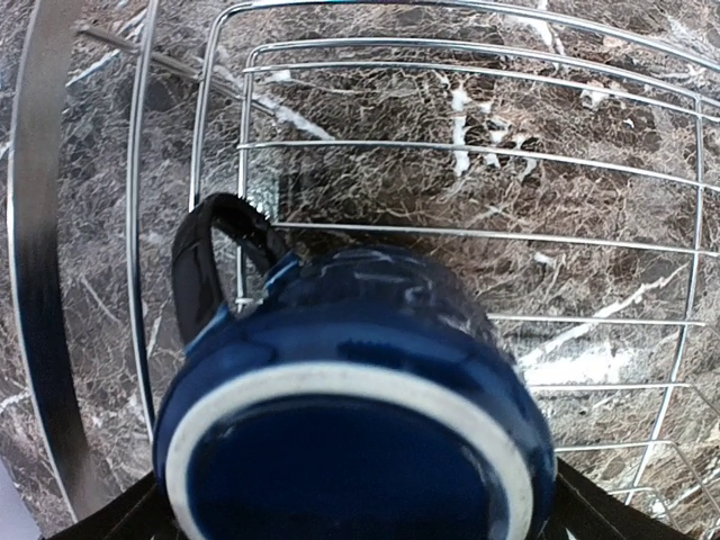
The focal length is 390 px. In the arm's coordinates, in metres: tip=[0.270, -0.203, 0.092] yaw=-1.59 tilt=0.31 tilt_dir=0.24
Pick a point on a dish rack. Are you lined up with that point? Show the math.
Dish rack: at (570, 61)
Going straight down, the gripper lands at: (372, 369)
Offset right in the picture ~ 0.096 m
Offset up in the picture ~ 0.141 m
Picture right, in the arm's axes = (cos(yaw), sin(yaw)) = (cos(-1.59), sin(-1.59)) = (-0.019, -1.000)
Picture up, in the arm's axes = (-sin(yaw), cos(yaw)) = (1.000, -0.019)
Move = offset right * picture right + offset up * picture up = 0.096 * (-0.019, -1.000) + 0.141 * (1.000, -0.019) = (0.139, -0.099) m
New position = tip + move = (0.270, -0.203) + (0.139, -0.099) = (0.409, -0.302) m
Distance to move = sqrt(0.139**2 + (-0.099)**2) = 0.171 m
Lined up (within 0.02 m)? 0.171 >= 0.02, so no
